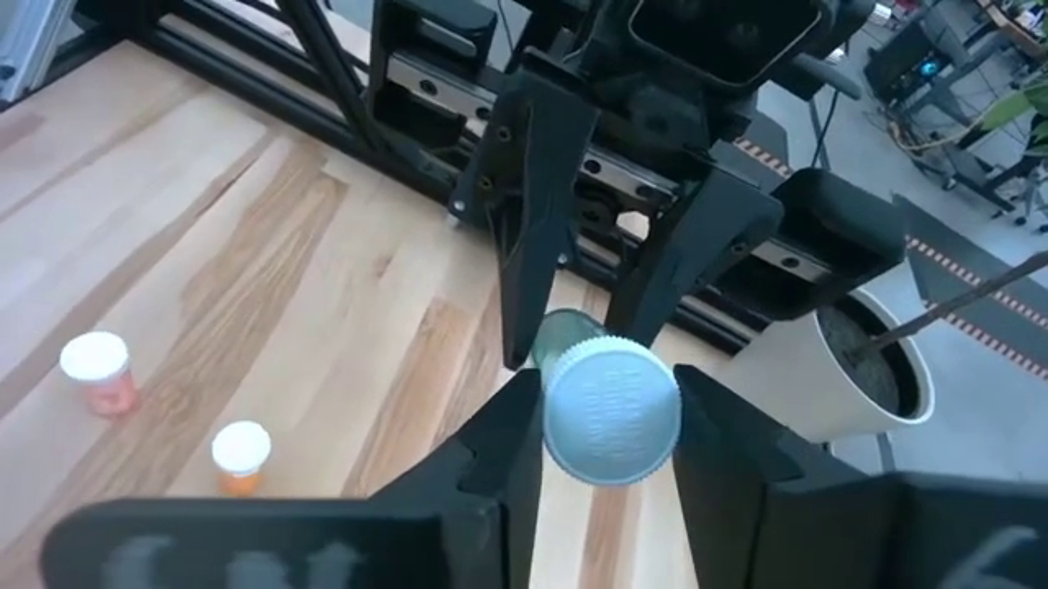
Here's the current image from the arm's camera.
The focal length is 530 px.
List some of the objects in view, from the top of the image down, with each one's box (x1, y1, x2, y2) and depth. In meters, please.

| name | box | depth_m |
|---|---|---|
| black computer tower | [863, 15, 966, 105] | 2.891 |
| white plant pot | [716, 290, 935, 443] | 0.444 |
| pink bottle with white cap | [59, 332, 138, 417] | 0.258 |
| orange bottle with white cap | [211, 420, 272, 497] | 0.266 |

